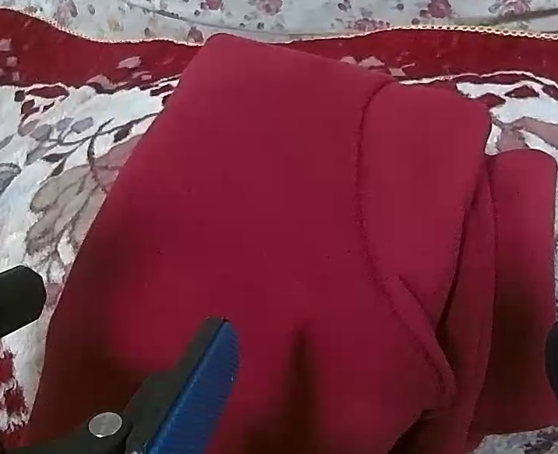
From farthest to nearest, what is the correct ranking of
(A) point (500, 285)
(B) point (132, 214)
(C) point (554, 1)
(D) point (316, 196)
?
1. (C) point (554, 1)
2. (B) point (132, 214)
3. (D) point (316, 196)
4. (A) point (500, 285)

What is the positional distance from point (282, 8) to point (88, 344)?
1.368ft

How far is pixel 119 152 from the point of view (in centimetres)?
36.9

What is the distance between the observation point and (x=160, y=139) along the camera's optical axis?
0.231 metres

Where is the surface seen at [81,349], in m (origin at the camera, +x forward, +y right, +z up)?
(0.184, -0.084, -0.050)

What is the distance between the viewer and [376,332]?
0.144 m

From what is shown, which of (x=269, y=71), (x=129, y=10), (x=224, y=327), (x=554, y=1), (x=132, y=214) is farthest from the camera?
(x=129, y=10)

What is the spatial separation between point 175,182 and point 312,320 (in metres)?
0.093

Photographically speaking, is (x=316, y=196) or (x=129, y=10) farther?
(x=129, y=10)

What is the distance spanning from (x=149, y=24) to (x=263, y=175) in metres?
0.471

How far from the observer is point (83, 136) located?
1.342ft

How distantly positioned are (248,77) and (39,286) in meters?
0.148

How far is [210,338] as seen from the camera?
10.7 cm

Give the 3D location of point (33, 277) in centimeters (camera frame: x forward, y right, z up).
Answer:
(15.0, -8.5, -1.8)

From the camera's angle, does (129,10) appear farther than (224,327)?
Yes

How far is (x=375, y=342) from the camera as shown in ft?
0.467

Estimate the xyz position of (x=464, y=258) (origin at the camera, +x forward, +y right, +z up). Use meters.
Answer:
(0.160, 0.065, -0.012)

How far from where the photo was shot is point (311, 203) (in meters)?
0.180

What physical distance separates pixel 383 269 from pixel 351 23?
38.3 centimetres

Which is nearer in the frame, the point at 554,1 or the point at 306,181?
the point at 306,181

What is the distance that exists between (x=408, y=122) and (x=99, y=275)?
148 mm

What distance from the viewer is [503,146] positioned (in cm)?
27.1

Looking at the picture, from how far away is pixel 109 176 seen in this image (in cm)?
34.3
